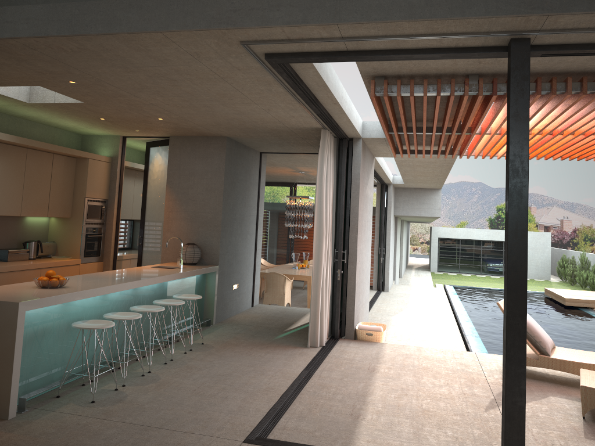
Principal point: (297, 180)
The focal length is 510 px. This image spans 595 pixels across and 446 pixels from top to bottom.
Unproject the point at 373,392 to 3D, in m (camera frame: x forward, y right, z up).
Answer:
(5.14, 0.76, -2.13)

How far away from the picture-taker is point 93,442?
3.68 m

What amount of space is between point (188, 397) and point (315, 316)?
249cm

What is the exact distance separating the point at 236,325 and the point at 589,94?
581 cm

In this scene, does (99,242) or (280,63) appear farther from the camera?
(99,242)

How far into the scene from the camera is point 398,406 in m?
4.77

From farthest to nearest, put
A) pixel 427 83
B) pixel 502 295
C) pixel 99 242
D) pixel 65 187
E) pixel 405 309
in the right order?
pixel 502 295, pixel 405 309, pixel 99 242, pixel 65 187, pixel 427 83

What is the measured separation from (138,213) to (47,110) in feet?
11.6

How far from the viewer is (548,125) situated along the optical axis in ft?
17.2

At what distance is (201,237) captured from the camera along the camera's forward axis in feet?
26.8

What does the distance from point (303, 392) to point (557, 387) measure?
9.42ft

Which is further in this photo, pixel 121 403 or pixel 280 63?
pixel 121 403

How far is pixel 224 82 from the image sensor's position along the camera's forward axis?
496cm

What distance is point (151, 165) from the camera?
9.07 meters

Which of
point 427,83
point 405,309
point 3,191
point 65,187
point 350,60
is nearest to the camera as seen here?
point 350,60

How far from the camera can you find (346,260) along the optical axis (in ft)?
24.9

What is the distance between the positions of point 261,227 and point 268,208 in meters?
7.21

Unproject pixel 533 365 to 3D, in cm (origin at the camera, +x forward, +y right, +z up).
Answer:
(587, 270, -212)

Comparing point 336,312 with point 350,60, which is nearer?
point 350,60

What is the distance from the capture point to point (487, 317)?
1176cm

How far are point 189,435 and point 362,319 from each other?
5.02 m

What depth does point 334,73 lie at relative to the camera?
5.23 m

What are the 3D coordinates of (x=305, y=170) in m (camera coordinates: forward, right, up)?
(12.97, 0.21, 0.24)
